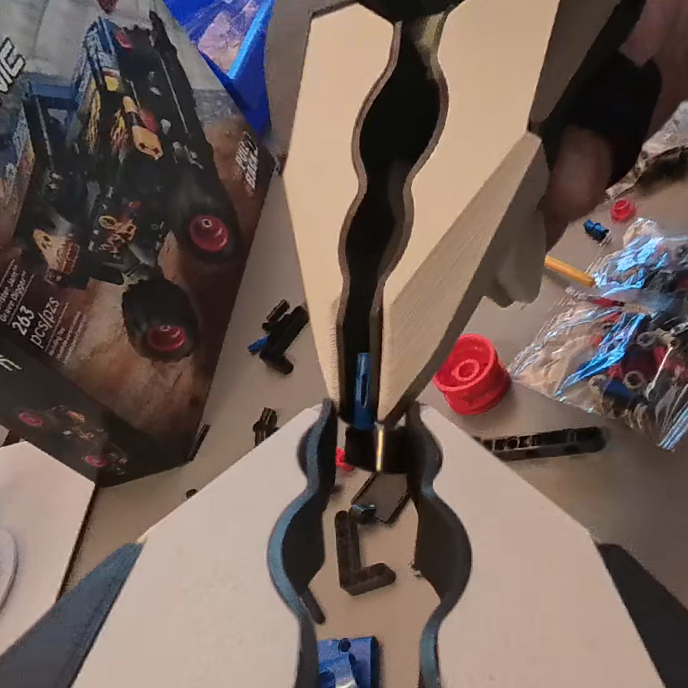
If I'm looking through this camera, how far away is the spot at pixel (137, 481)?
(A) 0.40 m (B) 0.23 m (C) 0.14 m
=> A
The spot at pixel (129, 325) — depth?
(A) 0.37 m (B) 0.17 m
=> A
Is the spot at pixel (2, 2) in front of the spot at pixel (550, 489), as seen from the camera?
(A) No (B) Yes
=> A
I want to know how far the spot at pixel (129, 325) is from the spot at pixel (137, 481).
(A) 0.09 m (B) 0.05 m (C) 0.02 m (D) 0.20 m
=> A
What is the Euclidean distance between the spot at pixel (550, 489) and the spot at pixel (2, 2)?
(A) 0.17 m (B) 0.34 m
=> B
What's the range from the camera to the spot at pixel (133, 90)?
(A) 0.27 m (B) 0.42 m
=> B
